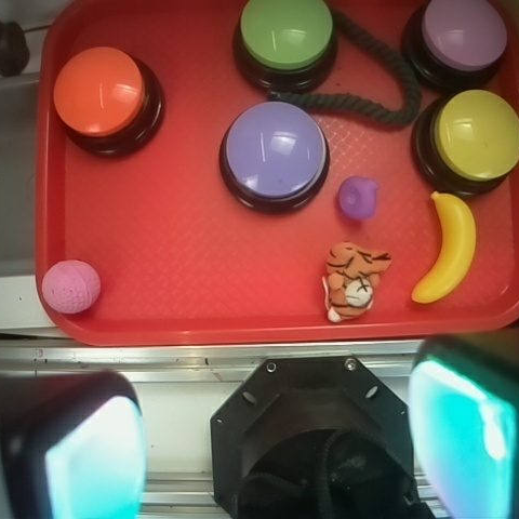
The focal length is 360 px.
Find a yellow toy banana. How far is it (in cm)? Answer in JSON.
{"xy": [448, 248], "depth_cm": 27.5}
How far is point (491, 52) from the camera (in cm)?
26.4
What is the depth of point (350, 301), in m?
0.261
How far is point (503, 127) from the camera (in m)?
0.262
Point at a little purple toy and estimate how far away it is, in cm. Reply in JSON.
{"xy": [359, 198], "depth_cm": 26.4}
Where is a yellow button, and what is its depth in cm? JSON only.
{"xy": [476, 137], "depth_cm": 26.1}
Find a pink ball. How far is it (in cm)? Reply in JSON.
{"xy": [70, 285], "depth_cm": 26.2}
